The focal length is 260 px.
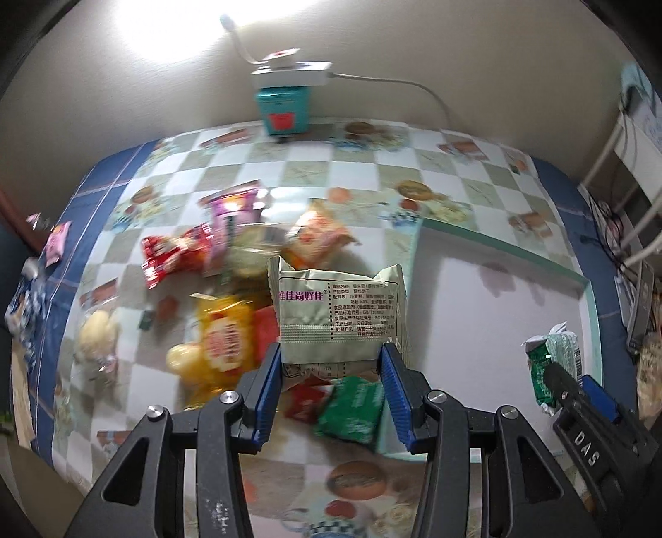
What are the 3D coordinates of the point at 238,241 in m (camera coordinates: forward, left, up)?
(0.214, 0.081, 0.038)

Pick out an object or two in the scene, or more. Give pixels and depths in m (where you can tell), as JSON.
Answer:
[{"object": "pale beige snack packet", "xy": [337, 311], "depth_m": 0.114}, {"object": "teal box", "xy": [284, 112], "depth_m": 0.326}, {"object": "green packet", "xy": [540, 369]}]

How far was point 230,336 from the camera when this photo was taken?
0.587ft

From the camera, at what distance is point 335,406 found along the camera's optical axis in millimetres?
175

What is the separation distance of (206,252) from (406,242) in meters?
0.21

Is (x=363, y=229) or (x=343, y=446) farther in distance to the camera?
(x=363, y=229)

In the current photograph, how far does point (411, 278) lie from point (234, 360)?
0.18m

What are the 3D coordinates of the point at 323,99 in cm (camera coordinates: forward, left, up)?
(36.7, 1.1, 33.0)

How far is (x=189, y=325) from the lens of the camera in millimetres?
226

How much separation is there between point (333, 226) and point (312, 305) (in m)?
0.14

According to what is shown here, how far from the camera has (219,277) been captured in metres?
0.25

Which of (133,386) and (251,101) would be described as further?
(251,101)

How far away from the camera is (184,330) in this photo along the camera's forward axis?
223mm

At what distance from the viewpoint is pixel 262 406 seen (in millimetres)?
76

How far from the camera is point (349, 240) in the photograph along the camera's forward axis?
23.6 centimetres

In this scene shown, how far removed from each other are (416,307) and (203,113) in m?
0.51

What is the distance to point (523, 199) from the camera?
1.022ft

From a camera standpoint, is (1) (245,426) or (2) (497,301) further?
(2) (497,301)
